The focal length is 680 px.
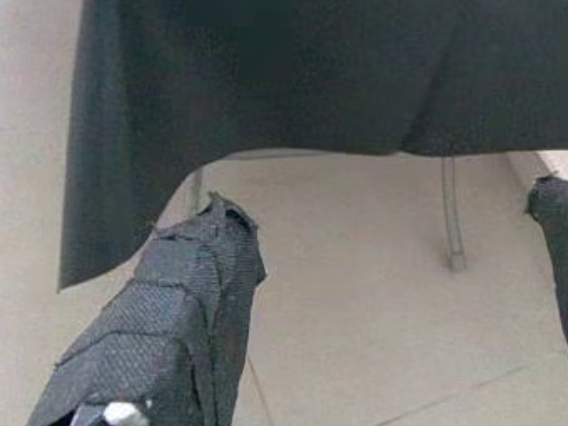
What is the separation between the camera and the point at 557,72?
0.389 m

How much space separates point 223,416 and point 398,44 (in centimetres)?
28.8

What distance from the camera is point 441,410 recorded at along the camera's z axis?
3.172 ft

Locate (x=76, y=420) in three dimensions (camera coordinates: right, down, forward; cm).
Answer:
(-1.8, 1.8, 6.4)

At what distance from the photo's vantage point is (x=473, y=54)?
360 millimetres

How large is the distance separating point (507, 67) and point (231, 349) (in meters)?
0.332

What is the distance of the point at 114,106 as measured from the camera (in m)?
0.290

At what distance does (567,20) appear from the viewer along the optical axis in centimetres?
35.7

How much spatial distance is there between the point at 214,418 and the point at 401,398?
922 millimetres

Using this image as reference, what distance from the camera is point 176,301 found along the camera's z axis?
2.97 inches

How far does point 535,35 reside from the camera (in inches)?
14.17

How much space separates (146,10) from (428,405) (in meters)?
0.808

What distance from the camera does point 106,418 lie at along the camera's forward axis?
2.52 inches

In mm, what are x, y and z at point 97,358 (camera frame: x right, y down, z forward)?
(-18, 14, 70)

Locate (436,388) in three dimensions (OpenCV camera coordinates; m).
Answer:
(0.222, 0.253, 0.981)

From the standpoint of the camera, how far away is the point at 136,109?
0.317 m
